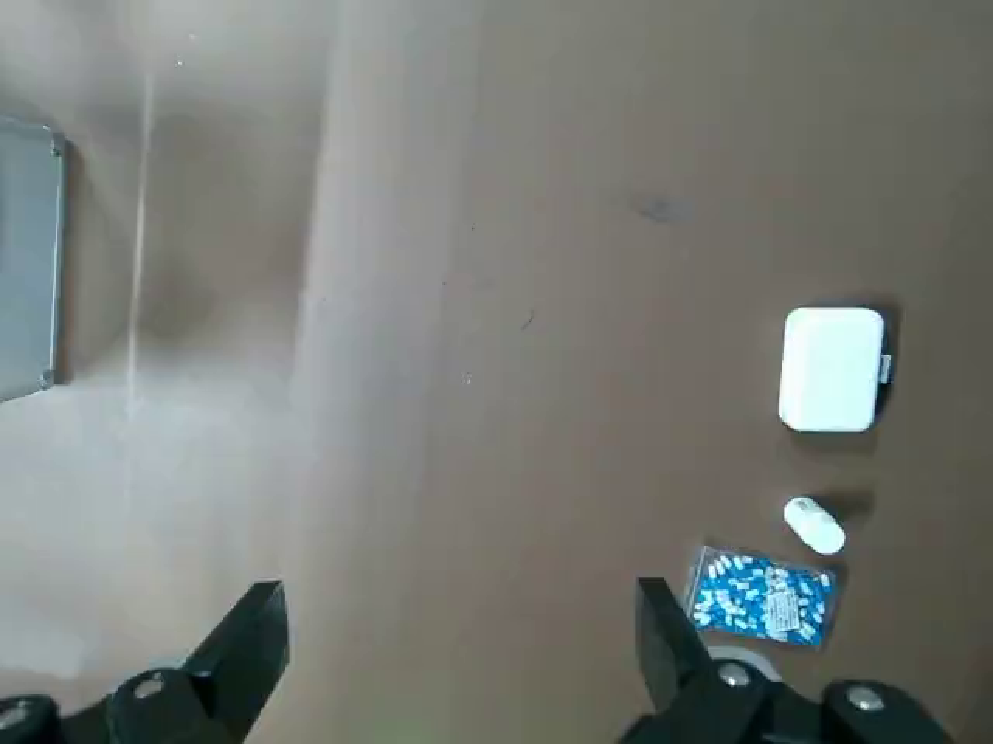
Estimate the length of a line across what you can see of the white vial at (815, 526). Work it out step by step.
True size ≈ 5.9 cm
Endpoints: (790, 501), (838, 549)
Apparent size = √((838 − 790)² + (549 − 501)²) = 68 px
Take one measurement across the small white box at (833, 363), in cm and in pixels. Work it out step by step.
True size ≈ 10.8 cm
Endpoints: (833, 307), (833, 431)
Apparent size = 431 − 307 = 124 px
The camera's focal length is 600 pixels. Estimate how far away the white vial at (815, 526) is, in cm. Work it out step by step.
Distance = focal length × true size ÷ apparent size = 600 × 5.9 ÷ 68 = 52.1 cm
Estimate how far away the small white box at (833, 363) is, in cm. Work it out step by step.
Distance = focal length × true size ÷ apparent size = 600 × 10.8 ÷ 124 = 52.3 cm
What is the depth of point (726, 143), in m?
0.516
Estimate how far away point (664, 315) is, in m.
0.547
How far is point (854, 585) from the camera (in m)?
0.584
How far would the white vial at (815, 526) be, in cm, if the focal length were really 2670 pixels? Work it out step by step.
Distance = focal length × true size ÷ apparent size = 2670 × 5.9 ÷ 68 = 231.7 cm
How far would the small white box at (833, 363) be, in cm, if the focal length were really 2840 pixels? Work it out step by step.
Distance = focal length × true size ÷ apparent size = 2840 × 10.8 ÷ 124 = 247.4 cm
